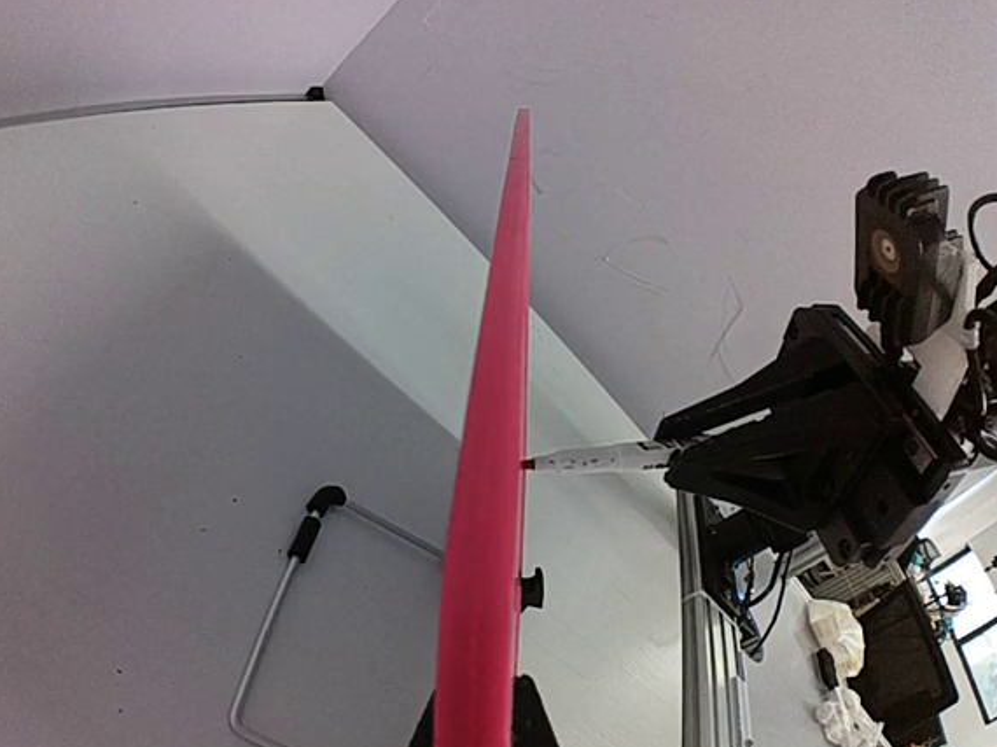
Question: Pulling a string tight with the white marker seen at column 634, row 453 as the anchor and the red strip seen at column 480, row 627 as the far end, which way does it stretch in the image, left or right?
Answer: left

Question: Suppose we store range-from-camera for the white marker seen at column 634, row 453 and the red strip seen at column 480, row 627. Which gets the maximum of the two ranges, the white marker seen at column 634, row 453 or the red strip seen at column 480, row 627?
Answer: the white marker

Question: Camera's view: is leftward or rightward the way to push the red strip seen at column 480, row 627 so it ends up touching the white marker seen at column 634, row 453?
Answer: rightward

